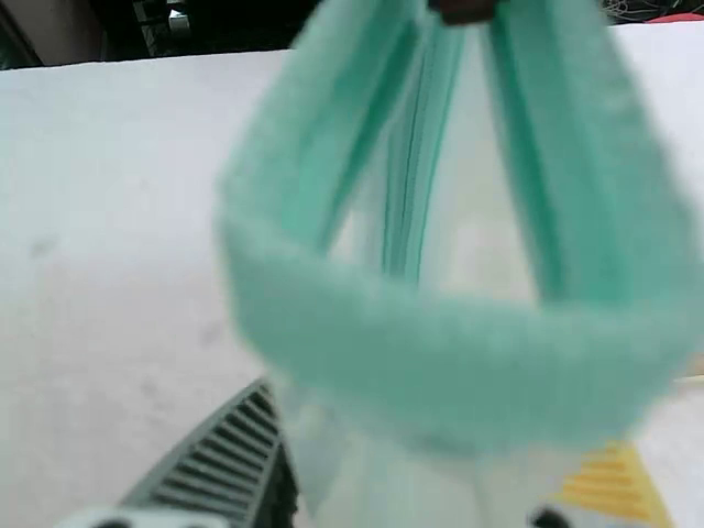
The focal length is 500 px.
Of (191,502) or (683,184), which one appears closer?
(191,502)

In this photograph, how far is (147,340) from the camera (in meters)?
0.270

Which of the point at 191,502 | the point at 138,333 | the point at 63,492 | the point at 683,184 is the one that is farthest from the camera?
the point at 683,184

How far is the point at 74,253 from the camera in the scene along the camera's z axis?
306mm

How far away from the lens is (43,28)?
0.967 m

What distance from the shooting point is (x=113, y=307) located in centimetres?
28.2

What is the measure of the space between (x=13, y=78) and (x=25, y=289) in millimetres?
234

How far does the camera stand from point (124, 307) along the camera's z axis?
0.927ft

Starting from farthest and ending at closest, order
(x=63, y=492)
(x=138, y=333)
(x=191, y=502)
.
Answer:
(x=138, y=333), (x=63, y=492), (x=191, y=502)

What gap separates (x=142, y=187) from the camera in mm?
342

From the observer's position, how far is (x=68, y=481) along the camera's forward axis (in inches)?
8.83

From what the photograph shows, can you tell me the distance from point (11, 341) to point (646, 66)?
53.5 centimetres

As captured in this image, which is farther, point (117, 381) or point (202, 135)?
point (202, 135)

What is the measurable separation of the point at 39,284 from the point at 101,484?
0.130 meters

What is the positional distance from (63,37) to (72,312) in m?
0.994

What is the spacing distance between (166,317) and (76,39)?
1.053 metres

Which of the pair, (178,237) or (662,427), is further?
(178,237)

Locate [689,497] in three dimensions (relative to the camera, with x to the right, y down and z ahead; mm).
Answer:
(154, 107, 226)

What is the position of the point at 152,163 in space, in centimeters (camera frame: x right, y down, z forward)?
(-14.3, -7.2, 35.7)

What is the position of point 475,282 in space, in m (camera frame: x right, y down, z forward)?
(0.056, 0.008, 0.225)

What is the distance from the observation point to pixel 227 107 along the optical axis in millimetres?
400

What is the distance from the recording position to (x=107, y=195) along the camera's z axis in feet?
1.105

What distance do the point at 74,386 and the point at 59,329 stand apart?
1.50 inches
